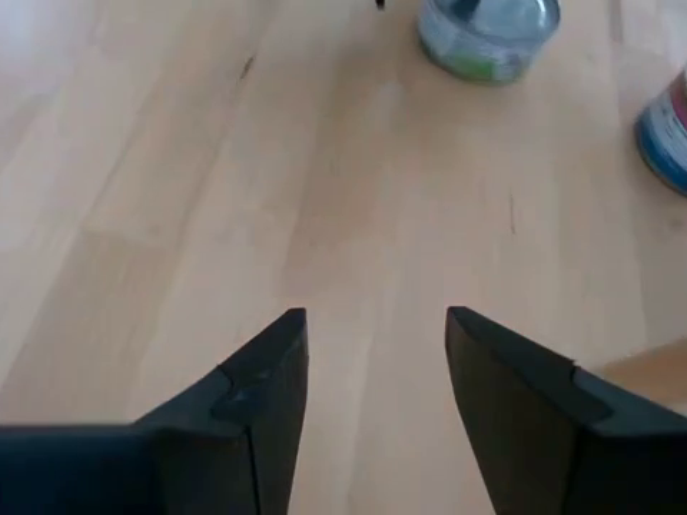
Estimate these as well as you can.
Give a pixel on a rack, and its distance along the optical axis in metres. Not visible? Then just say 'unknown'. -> unknown
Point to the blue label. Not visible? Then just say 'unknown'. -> (x=684, y=148)
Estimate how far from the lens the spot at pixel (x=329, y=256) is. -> ~0.233 m
